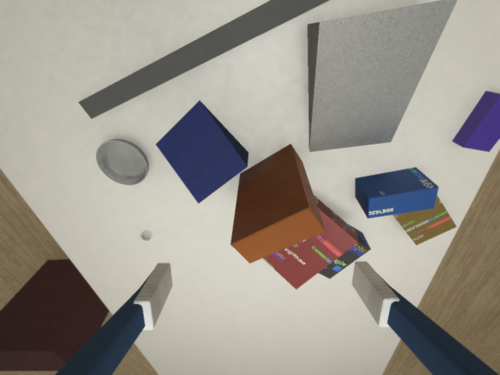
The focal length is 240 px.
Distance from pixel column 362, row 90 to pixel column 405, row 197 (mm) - 112 mm
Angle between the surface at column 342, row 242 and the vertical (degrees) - 65°
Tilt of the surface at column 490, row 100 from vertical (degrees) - 1°
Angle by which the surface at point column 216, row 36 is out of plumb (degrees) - 90°
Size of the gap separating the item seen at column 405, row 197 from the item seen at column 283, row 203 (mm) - 63 mm
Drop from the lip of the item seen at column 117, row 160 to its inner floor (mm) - 11 mm
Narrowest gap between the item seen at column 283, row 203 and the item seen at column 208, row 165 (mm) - 13 mm
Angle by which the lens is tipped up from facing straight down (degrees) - 33°
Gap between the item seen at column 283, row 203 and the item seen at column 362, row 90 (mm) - 11 mm
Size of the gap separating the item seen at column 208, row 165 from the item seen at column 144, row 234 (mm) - 109 mm
